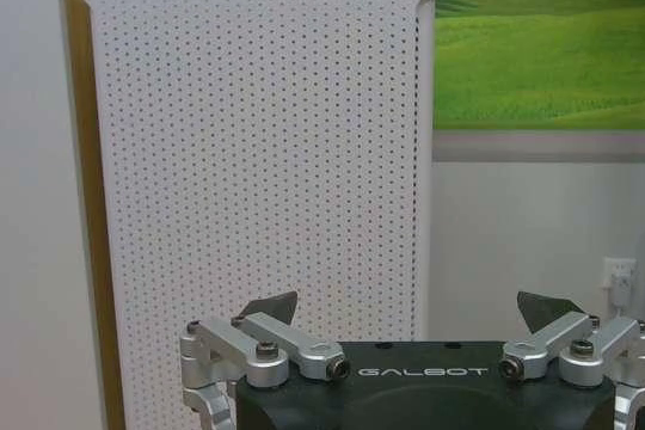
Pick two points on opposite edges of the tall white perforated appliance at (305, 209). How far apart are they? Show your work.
Physical span ≈ 54.0 cm
Edge pixels: (108, 214), (428, 206)
Apparent span = √((428 − 108)² + (214 − 206)²) = 320 px
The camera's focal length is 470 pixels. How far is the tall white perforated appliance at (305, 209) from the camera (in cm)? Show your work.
Distance from the camera = focal length × physical span ÷ apparent span = 470 × 54.0 ÷ 320 = 79.3 cm
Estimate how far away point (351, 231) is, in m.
0.76
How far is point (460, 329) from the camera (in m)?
1.33
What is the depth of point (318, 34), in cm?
71.6
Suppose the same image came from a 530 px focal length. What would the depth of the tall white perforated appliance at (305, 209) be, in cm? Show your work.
Distance from the camera = focal length × physical span ÷ apparent span = 530 × 54.0 ÷ 320 = 89.4 cm
